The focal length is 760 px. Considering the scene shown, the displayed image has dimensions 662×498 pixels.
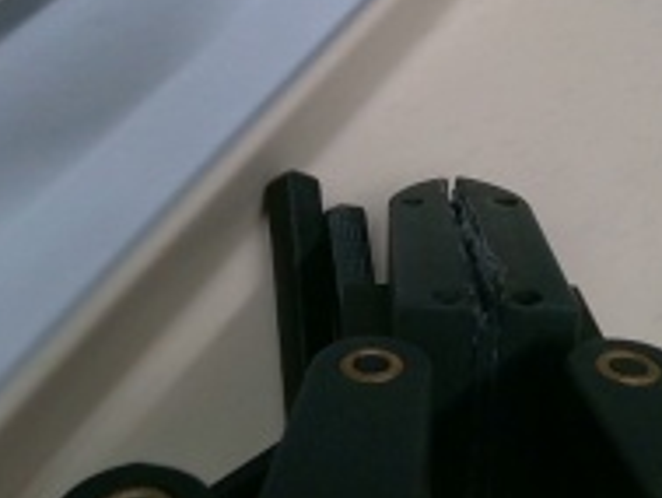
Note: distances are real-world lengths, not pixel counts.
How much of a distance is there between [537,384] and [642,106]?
2.93 inches

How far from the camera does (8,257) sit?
115 mm

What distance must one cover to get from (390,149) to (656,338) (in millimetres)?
51

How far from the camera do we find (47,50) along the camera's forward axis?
0.13 meters

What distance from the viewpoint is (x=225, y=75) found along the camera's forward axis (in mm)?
127

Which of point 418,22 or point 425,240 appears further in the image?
point 418,22

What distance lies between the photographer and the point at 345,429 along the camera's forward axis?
6.3 cm

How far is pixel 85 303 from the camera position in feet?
0.37

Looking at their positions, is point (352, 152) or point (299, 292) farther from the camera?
point (352, 152)

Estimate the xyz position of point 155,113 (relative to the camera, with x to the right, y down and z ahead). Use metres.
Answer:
(-0.028, -0.022, 0.124)

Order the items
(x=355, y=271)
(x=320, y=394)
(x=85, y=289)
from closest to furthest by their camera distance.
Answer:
(x=320, y=394) → (x=355, y=271) → (x=85, y=289)

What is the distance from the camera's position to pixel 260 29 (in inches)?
5.16

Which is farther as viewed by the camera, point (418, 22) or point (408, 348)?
point (418, 22)

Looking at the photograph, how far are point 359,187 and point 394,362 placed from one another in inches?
2.09

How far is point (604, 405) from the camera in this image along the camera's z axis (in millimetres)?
65

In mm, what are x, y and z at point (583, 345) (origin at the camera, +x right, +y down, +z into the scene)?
(25, 9, 73)

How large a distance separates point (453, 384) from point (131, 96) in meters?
0.08

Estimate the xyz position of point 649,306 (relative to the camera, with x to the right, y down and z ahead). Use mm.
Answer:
(50, 9, 117)

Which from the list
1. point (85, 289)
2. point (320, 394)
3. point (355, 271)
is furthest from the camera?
point (85, 289)

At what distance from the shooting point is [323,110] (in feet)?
0.39

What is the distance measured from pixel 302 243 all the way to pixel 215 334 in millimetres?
20

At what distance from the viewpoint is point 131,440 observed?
10.5 centimetres

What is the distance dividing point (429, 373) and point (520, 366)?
0.01 m
